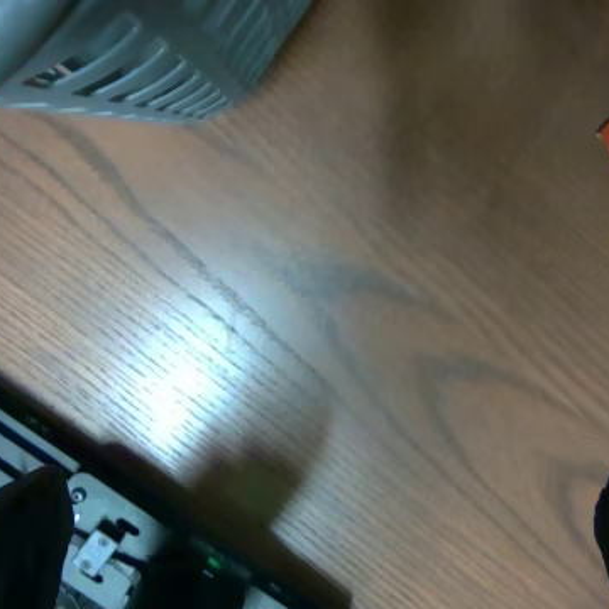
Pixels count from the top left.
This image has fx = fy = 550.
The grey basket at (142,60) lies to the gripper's left.
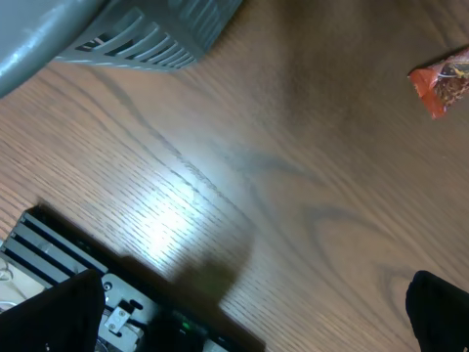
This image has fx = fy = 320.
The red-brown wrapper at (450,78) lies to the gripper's right.
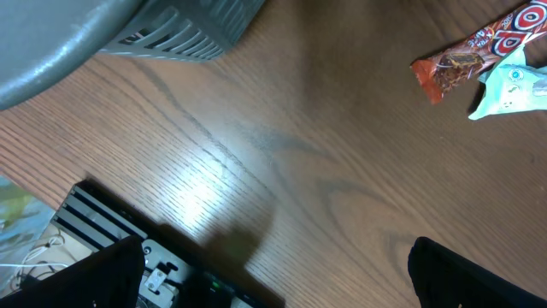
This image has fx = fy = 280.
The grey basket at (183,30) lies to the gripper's left.
